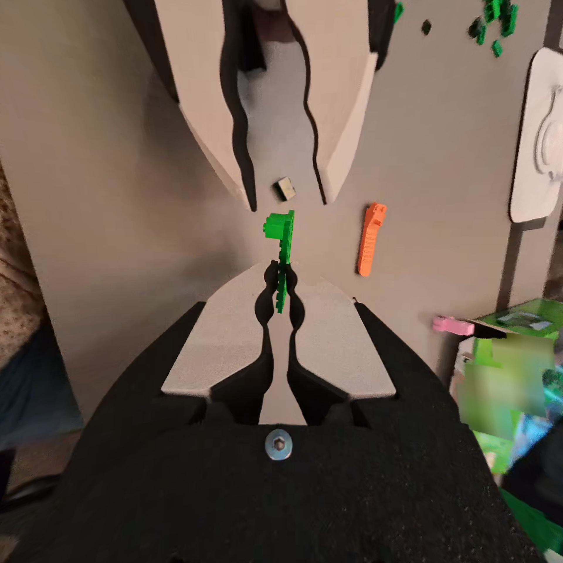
Question: In the actual world, the surface at (210, 209) is how far from the surface at (51, 276)? In meters, please.
Answer: 0.102

Question: How far back from the lens is the surface at (51, 276)? In meters, please.
Answer: 0.138

Question: i need the depth for the surface at (524, 97)
In meters, please.
Answer: 0.322

Question: Estimate the distance from the camera to the surface at (562, 299). In meters, please.
Answer: 2.701

Question: Guess how far the surface at (289, 178) is from the lens. In meters, please.
Answer: 0.185

Question: What depth does the camera see the surface at (279, 271) at? In meters, please.
Answer: 0.138

